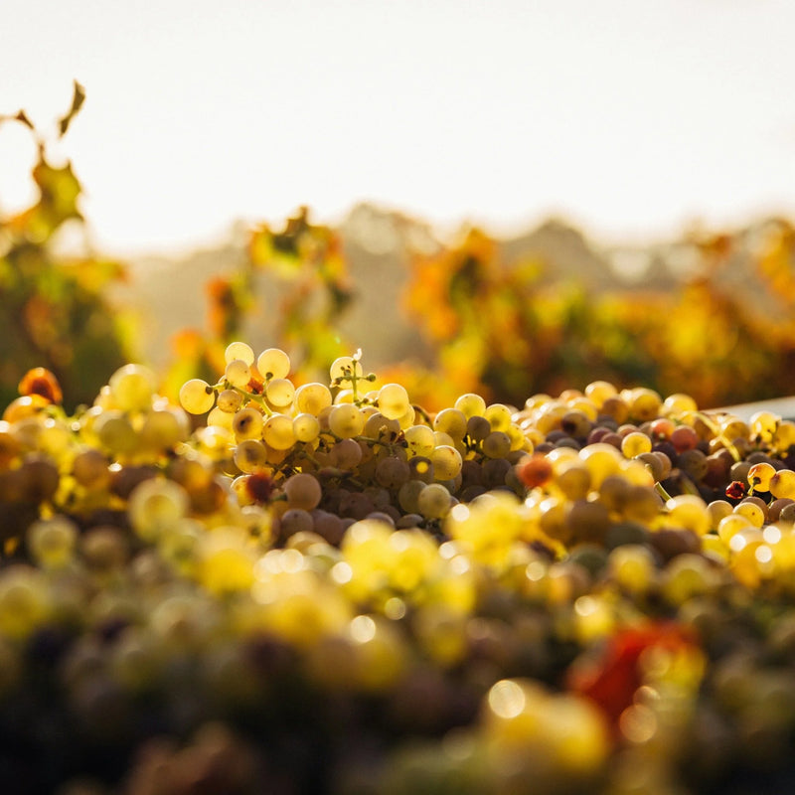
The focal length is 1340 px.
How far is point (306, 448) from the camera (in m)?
0.445
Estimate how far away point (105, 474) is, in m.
0.349
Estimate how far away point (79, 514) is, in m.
0.352
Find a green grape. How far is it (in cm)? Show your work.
Location: (156, 507)
Edge pixels: (135, 531), (178, 484)
Span in pixels = √((178 − 135)² + (531 − 484)²) = 64 px
Real span ≈ 1.5 cm
Distance = focal length × real span / span in pixels = 1340 × 1.5 / 64 = 31.4 cm
